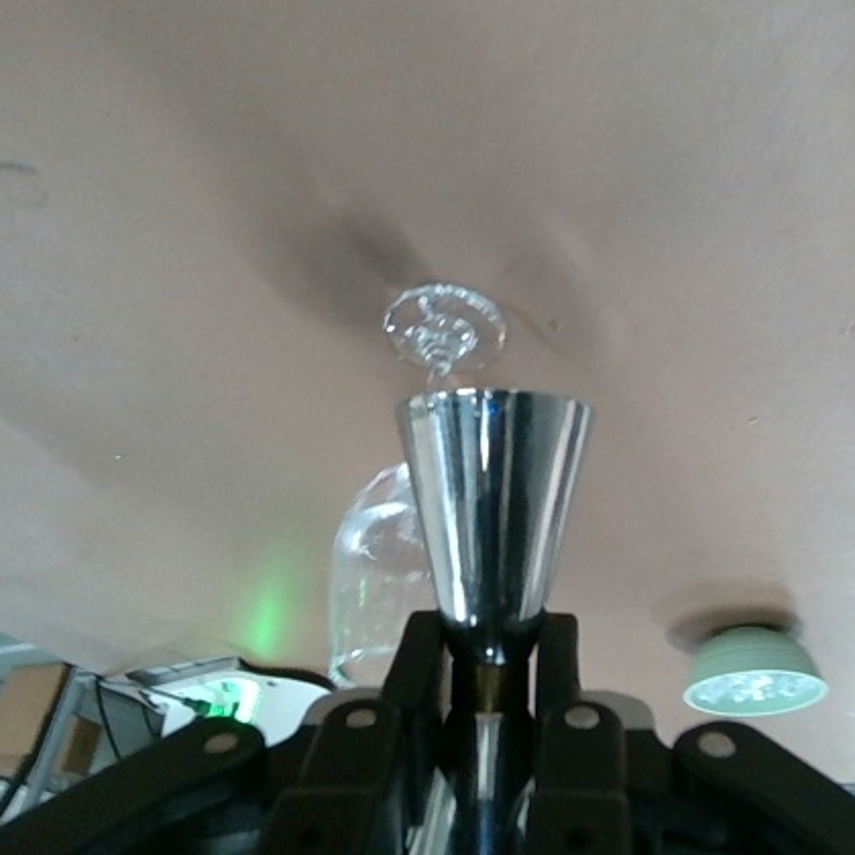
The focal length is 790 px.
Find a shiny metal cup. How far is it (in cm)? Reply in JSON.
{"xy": [489, 452], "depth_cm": 13.6}
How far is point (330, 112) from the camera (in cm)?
33.9
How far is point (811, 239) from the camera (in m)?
0.391
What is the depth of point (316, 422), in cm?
51.6
